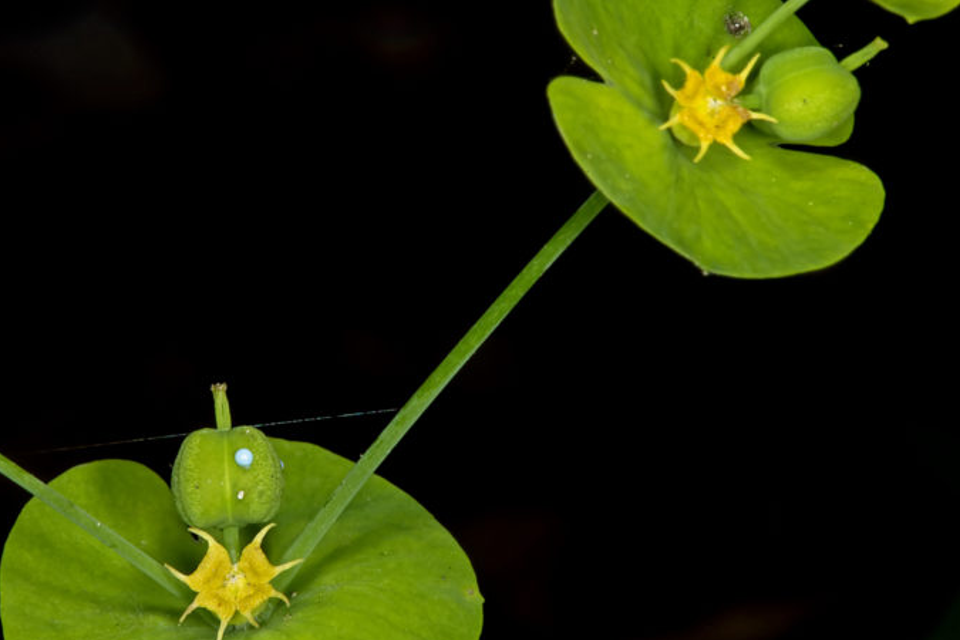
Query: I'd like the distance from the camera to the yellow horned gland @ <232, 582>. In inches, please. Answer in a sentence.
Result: The yellow horned gland @ <232, 582> is at a depth of 2.9 in.
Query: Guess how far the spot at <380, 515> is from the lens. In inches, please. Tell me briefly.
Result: The camera depth at the spot at <380, 515> is 3.1 in.
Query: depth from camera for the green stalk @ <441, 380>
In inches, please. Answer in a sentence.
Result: The picture puts the green stalk @ <441, 380> at a depth of 2.8 in.
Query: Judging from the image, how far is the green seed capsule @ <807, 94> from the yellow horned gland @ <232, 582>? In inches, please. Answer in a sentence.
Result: A string stretched from the green seed capsule @ <807, 94> to the yellow horned gland @ <232, 582> would measure 1.0 in.
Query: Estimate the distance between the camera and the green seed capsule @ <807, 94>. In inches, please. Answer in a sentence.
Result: Seen from the camera, the green seed capsule @ <807, 94> lies at a depth of 2.9 in.
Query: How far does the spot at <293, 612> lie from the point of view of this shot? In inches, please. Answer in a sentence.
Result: The range from the camera to the spot at <293, 612> is 3.0 in.
